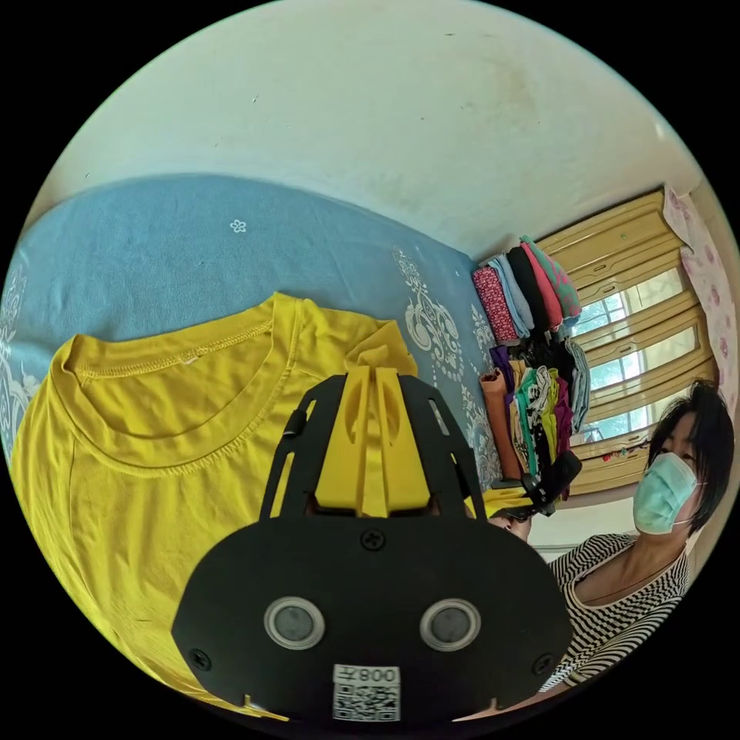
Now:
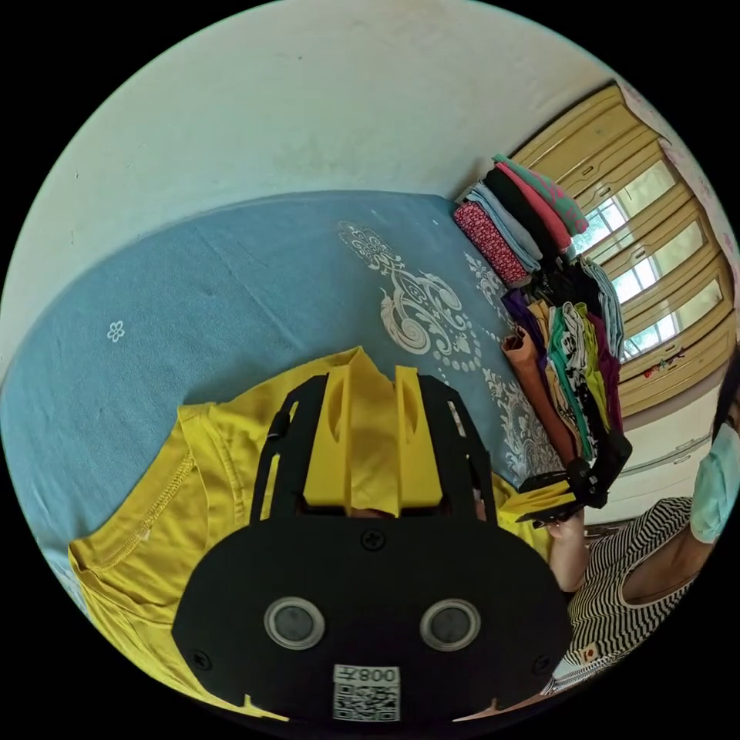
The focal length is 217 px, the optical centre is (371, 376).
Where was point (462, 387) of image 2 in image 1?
[444, 388]
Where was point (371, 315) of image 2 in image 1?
[400, 310]
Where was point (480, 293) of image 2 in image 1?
[474, 337]
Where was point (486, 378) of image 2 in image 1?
[462, 391]
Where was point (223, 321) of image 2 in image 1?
[316, 264]
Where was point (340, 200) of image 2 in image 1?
[398, 229]
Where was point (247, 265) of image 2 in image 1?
[336, 242]
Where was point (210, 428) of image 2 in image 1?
[299, 310]
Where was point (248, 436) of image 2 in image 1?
[315, 331]
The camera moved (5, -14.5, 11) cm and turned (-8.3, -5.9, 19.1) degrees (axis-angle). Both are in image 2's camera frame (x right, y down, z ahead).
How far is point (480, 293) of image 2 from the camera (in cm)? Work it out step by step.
In image 1: (474, 337)
Lens distortion: too large to triangulate
Depth by eye ≈ 63.2 cm
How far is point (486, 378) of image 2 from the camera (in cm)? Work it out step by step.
In image 1: (462, 391)
Lens distortion: too large to triangulate
Depth by eye ≈ 46.2 cm
